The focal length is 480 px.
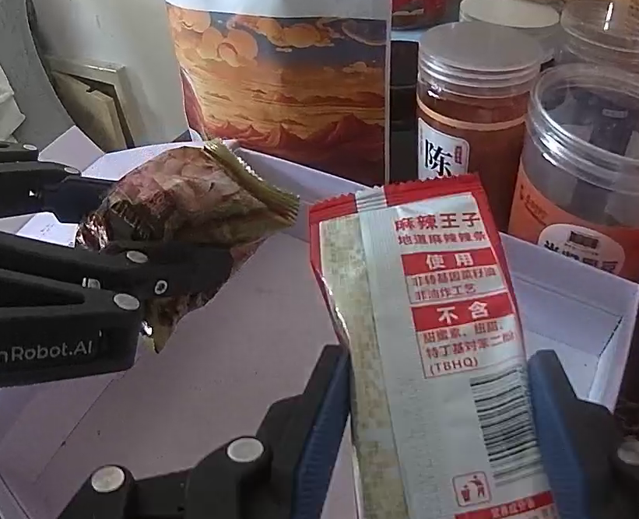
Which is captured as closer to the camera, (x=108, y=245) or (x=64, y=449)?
(x=108, y=245)

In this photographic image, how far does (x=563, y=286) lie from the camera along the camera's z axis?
0.627 feet

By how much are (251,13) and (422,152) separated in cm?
11.4

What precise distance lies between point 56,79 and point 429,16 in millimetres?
952

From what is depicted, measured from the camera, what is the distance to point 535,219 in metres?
0.20

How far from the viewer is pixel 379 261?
0.14 metres

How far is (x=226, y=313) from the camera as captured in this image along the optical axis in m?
0.26

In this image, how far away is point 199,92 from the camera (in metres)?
0.28

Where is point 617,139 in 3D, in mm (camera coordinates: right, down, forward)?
(116, -48, 158)

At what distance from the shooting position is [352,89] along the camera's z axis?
0.23 meters

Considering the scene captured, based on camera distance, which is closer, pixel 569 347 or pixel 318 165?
pixel 569 347

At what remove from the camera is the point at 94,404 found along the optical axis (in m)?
0.23

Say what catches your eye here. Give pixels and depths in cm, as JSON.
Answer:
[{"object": "red-and-white spicy snack packet", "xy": [433, 317], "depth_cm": 12.2}, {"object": "white box", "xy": [589, 310], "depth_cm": 18.8}]

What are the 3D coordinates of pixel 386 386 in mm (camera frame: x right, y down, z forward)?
(16, 31, 114)

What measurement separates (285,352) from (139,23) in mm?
643

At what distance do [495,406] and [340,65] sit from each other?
174 mm

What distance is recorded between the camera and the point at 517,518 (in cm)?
8.9

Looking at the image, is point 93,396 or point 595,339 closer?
point 595,339
